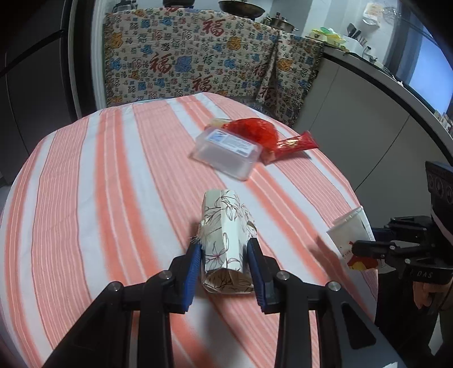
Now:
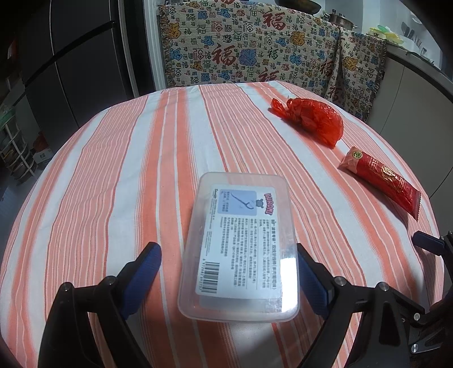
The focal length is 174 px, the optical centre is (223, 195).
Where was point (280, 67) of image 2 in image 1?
[214, 71]
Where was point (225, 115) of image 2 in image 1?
[155, 137]
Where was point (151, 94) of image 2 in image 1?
[92, 115]
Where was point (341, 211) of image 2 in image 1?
[249, 210]
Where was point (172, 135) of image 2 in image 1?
[114, 160]
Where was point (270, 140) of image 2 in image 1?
[192, 158]
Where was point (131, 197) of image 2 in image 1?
[91, 218]
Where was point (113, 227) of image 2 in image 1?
[82, 244]
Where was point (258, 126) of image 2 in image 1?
[182, 145]
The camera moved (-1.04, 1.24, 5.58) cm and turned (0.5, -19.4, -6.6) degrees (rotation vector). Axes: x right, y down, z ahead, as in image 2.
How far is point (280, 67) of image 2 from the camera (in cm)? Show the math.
In image 1: (214, 71)
Lens distortion: too large to triangulate
Estimated depth ≈ 71.9 cm
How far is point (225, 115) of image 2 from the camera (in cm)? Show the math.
In image 1: (155, 137)
Lens distortion: too large to triangulate
Estimated depth ≈ 23.2 cm
